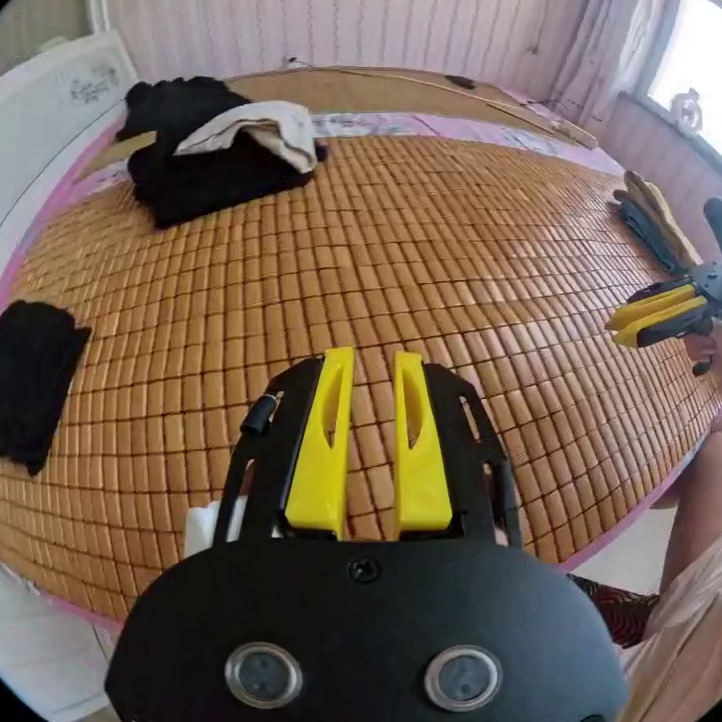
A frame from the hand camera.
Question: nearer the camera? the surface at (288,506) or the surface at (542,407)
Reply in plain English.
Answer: Weighing the surface at (288,506) against the surface at (542,407) for camera distance, the nearer is the surface at (288,506).

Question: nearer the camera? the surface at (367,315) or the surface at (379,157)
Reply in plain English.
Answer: Weighing the surface at (367,315) against the surface at (379,157) for camera distance, the nearer is the surface at (367,315).

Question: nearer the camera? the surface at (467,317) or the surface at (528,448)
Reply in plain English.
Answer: Weighing the surface at (467,317) against the surface at (528,448) for camera distance, the nearer is the surface at (528,448).

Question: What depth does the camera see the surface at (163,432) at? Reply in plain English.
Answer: From the lens, the surface at (163,432) is about 25.7 centimetres away.

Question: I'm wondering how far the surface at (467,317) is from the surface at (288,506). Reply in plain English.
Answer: The 3D distance between the surface at (288,506) and the surface at (467,317) comes to 32.2 centimetres.

